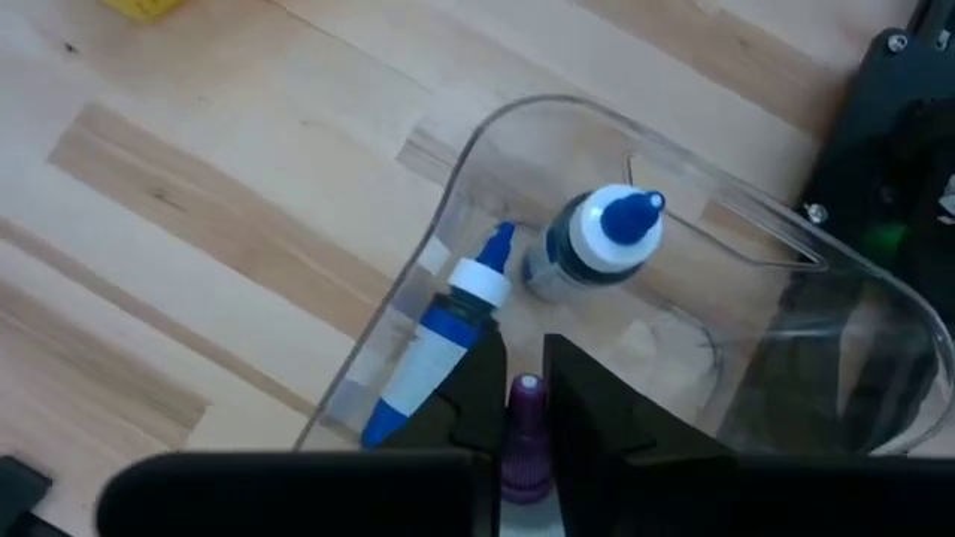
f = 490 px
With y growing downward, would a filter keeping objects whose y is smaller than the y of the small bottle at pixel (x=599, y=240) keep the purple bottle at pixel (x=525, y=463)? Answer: no
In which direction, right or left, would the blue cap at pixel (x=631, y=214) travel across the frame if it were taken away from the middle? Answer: right
